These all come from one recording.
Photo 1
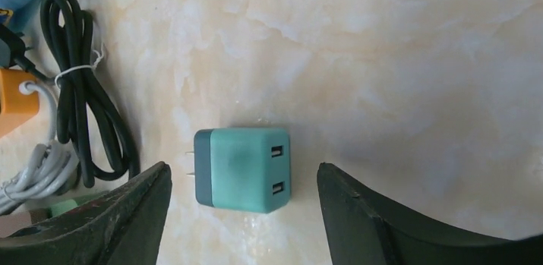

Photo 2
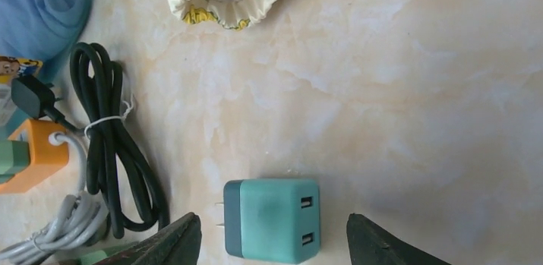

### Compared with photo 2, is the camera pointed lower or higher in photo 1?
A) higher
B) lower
B

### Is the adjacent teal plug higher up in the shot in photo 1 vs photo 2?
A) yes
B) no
A

